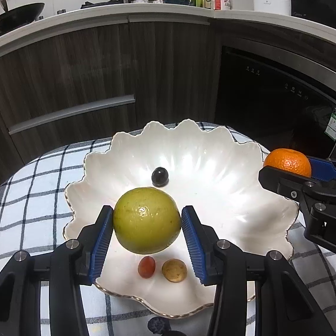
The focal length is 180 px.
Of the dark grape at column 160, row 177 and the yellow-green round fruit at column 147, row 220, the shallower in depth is the yellow-green round fruit.
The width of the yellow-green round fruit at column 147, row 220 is 1.6 inches.
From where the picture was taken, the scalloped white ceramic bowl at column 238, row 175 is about 10.1 inches away.
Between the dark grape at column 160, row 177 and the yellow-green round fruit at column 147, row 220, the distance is 6.8 inches.
